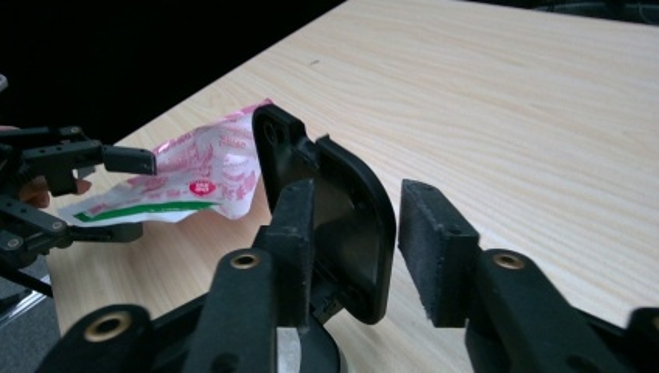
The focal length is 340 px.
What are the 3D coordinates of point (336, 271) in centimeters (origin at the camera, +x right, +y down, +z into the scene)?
(0.3, 3.3, 13.0)

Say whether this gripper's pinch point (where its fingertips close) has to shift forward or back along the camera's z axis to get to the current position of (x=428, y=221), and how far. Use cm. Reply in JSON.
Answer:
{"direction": "back", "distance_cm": 3.2}

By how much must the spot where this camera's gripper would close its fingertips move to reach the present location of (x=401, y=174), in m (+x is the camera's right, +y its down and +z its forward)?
(0.055, -0.016, 0.182)

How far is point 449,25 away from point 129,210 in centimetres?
42.8

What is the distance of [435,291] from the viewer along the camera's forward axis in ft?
0.254

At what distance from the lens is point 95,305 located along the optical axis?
0.926ft

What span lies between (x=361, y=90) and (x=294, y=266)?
345 millimetres

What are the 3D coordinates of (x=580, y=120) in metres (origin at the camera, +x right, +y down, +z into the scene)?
(0.215, -0.056, 0.287)

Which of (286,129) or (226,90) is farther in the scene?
(226,90)

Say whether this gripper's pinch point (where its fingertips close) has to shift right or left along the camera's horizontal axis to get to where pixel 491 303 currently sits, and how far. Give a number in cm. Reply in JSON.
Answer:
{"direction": "right", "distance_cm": 2.1}

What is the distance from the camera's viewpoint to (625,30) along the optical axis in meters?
0.350

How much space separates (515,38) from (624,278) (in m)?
0.297

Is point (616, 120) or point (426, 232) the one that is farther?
point (616, 120)

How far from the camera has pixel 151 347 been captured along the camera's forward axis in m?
0.059

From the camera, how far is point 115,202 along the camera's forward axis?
258 millimetres

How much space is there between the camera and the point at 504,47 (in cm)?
38.1

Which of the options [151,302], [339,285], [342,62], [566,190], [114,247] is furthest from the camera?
[342,62]

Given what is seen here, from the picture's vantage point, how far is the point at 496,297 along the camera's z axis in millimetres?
61

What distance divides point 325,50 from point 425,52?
0.461 feet

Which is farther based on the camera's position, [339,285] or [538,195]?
[538,195]

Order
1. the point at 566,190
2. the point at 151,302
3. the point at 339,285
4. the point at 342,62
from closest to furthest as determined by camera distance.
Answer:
the point at 339,285 → the point at 566,190 → the point at 151,302 → the point at 342,62

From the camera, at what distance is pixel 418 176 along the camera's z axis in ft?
0.949

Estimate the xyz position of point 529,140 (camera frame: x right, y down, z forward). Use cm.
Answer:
(17.0, -3.9, 28.5)

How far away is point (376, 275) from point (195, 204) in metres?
0.205

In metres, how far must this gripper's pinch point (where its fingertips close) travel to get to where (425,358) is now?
0.137

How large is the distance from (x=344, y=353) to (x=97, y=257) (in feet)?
0.843

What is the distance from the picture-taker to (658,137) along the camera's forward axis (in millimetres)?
258
